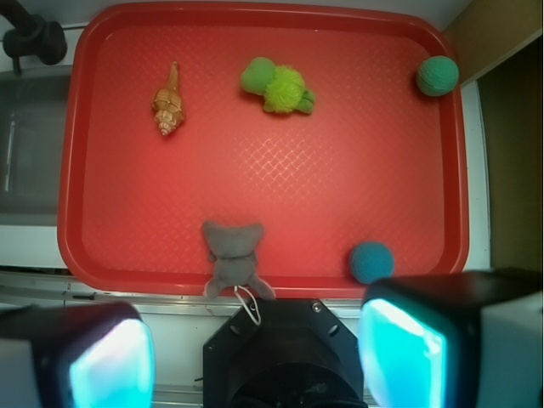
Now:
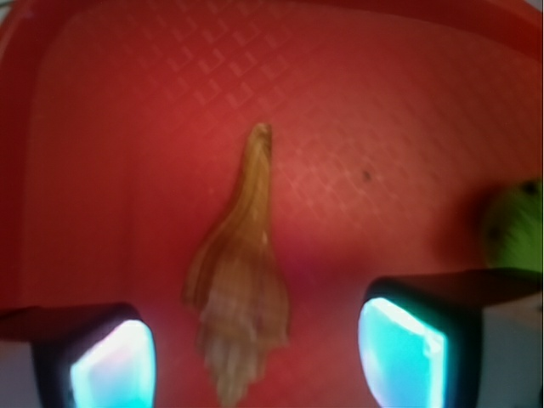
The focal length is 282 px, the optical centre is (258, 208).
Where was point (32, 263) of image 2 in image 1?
[94, 116]
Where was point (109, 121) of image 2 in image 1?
[122, 67]
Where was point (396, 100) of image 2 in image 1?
[221, 51]
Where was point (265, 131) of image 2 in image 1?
[176, 63]
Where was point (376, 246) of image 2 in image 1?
[219, 97]
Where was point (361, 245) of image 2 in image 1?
[213, 97]
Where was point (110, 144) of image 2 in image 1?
[123, 74]
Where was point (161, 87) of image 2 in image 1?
[140, 55]
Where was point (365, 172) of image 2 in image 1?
[212, 74]
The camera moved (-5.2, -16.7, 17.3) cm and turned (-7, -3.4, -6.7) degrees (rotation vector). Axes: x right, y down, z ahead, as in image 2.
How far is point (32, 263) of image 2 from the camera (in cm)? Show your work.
In image 1: (94, 116)
Lens distortion: too large to triangulate
Depth ~ 10.1 cm
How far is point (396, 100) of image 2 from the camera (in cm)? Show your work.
In image 1: (221, 51)
Lens distortion: small
With the camera's turn undone = (221, 51) rotated by (7, 3.4, 6.7) degrees = (258, 1)
Shift in x = 258 - 396 = -138 px
Pixels from centre = 258 - 258 = 0 px
Depth = (focal length * move right - pixels from centre * move ahead) / shift = (282 * (-5.2) - 0 * 17.3) / (-138) = (-1466.4 - 0) / (-138) = -1466.4 / (-138) = 10.6 cm
